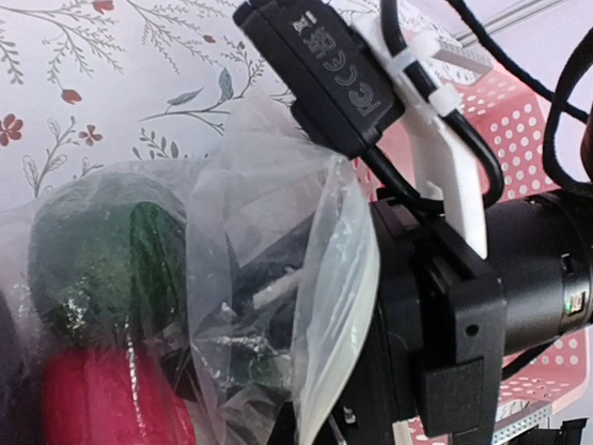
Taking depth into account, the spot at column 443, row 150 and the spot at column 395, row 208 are 3cm apart.
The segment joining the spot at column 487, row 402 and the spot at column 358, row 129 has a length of 8cm.
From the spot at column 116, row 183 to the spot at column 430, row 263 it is 15cm.
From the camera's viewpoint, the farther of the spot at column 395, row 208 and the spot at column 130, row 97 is the spot at column 130, row 97.
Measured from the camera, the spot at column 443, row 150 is 9cm away.
